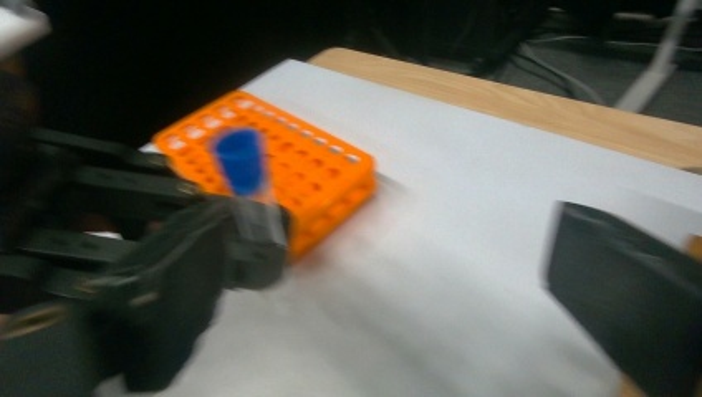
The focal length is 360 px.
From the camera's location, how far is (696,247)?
0.774 feet

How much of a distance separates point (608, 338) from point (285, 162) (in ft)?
0.94

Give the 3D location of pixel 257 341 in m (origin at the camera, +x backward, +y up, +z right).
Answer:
(-0.265, -0.106, -0.069)

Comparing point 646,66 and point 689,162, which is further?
point 646,66

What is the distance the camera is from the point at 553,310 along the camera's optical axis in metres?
0.24

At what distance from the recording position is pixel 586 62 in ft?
5.04

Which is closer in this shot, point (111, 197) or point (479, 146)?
point (111, 197)

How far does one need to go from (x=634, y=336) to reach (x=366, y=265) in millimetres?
232

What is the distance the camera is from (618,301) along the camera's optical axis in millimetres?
69

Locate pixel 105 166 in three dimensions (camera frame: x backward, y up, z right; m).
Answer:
(-0.161, 0.014, -0.110)

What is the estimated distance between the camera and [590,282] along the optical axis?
0.07 metres

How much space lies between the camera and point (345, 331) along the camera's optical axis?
0.26 m

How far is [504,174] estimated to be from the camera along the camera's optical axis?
0.33m

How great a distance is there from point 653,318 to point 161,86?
3.462ft

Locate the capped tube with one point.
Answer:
(242, 169)

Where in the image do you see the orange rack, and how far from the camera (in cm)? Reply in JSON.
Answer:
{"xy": [282, 177], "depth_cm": 31.6}

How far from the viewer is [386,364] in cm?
23.7

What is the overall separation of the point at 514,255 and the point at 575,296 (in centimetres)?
20.9

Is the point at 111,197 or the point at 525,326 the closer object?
the point at 111,197
